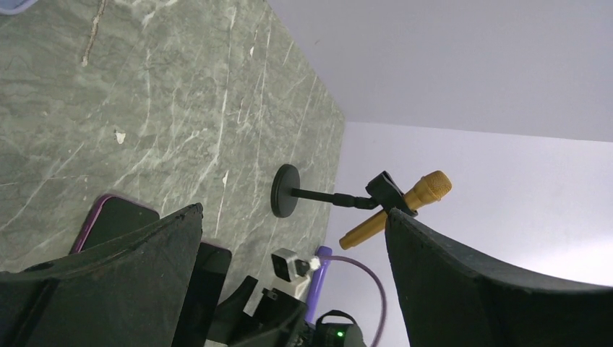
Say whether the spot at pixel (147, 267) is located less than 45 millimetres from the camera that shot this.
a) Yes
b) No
b)
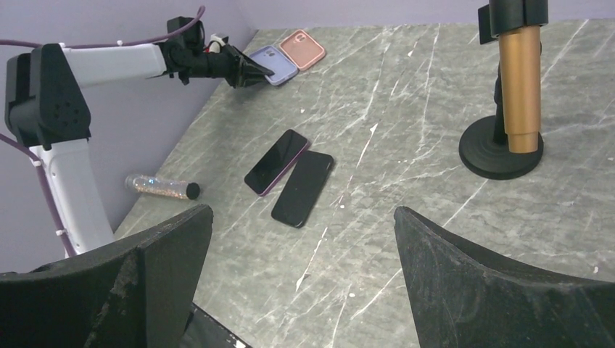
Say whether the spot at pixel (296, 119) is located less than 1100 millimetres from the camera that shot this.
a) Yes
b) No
a)
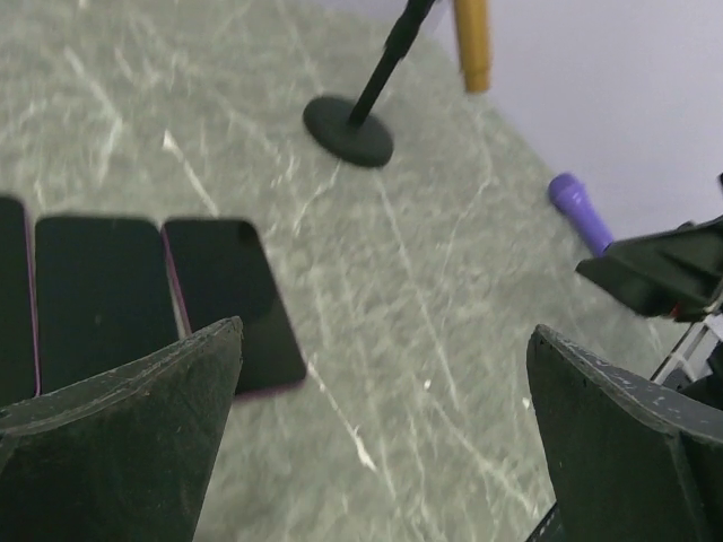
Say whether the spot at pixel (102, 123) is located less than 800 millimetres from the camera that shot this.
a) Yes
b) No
a)
